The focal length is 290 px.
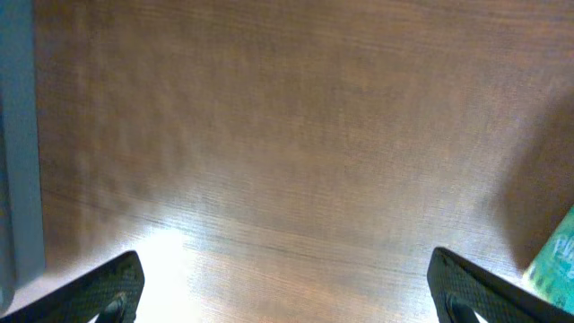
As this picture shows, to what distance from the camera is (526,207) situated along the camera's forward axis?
176 mm

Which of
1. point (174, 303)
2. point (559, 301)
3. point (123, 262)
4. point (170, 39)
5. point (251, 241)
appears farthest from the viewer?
point (174, 303)

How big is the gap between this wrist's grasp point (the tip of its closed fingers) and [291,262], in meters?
0.138

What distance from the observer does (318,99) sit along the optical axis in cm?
18.9

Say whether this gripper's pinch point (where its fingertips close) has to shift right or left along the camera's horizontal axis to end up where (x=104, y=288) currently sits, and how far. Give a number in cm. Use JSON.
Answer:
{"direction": "left", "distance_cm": 4.7}

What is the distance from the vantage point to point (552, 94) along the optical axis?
15.8 cm

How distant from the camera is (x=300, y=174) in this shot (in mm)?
205

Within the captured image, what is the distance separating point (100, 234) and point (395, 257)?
10.13 inches

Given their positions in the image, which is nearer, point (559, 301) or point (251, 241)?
point (559, 301)

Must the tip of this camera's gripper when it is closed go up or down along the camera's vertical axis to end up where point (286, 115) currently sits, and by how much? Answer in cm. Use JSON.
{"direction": "up", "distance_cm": 6.5}

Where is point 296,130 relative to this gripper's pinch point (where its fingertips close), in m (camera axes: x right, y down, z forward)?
(0.007, -0.055, 0.102)

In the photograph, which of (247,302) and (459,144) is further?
(247,302)

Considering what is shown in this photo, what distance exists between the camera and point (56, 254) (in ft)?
0.944

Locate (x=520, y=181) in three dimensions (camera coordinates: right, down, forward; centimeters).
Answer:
(14.0, 1.2, 17.3)

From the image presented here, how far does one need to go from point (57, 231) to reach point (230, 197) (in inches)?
7.51

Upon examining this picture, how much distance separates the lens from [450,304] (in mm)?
84

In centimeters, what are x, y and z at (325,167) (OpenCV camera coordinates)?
(2.5, 0.3, 19.9)

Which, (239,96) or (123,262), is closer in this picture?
(123,262)

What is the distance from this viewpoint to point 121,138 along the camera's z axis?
23.3cm

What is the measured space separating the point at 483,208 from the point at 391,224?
0.057 metres

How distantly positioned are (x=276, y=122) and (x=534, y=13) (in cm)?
15.3

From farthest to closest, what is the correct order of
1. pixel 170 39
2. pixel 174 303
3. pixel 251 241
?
pixel 174 303 > pixel 251 241 > pixel 170 39

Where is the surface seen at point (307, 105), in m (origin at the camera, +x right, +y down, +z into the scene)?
(0.013, -0.037, 0.191)

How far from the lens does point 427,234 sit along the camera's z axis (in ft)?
0.639

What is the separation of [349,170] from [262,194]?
0.216 feet

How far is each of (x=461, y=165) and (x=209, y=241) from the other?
0.193 m

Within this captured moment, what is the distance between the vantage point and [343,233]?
0.209 m
